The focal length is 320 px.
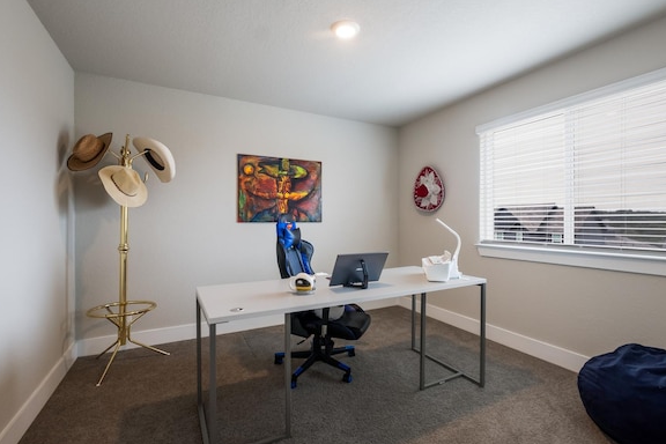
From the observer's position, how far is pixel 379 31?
2164mm

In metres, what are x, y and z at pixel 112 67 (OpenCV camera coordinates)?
(-1.87, -1.32, 2.77)

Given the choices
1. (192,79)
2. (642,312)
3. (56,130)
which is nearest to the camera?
(642,312)

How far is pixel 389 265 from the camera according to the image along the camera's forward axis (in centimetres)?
443

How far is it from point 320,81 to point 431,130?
159 centimetres

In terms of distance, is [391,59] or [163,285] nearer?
[391,59]

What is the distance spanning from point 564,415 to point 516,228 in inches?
62.0

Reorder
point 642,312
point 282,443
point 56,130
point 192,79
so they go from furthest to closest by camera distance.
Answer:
1. point 192,79
2. point 56,130
3. point 642,312
4. point 282,443

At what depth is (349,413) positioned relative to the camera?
195 centimetres

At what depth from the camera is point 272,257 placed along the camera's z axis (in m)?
3.65

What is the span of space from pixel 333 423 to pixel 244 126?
2.94m

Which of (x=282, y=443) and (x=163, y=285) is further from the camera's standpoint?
(x=163, y=285)

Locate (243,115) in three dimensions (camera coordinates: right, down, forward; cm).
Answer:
(-97, -117, 349)

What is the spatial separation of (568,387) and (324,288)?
188cm

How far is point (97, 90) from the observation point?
2.92 m

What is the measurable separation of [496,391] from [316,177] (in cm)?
277

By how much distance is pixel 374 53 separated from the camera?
2.46 meters

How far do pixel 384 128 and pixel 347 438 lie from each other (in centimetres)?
368

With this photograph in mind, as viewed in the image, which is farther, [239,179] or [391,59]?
[239,179]

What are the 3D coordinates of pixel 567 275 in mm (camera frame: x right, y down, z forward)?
(1909, 437, 2485)

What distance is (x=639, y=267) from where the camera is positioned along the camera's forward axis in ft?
6.77

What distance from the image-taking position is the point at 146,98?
10.1 feet

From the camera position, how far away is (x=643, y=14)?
1.92 metres
